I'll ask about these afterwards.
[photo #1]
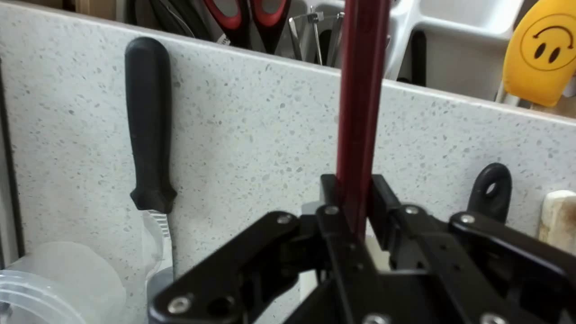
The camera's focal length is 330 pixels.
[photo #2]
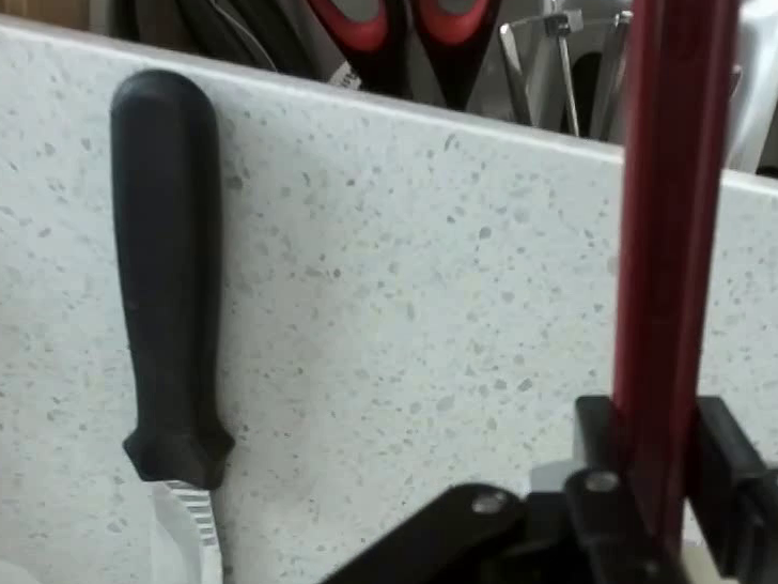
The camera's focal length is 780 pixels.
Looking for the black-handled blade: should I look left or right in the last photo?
Left

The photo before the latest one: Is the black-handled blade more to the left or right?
Left

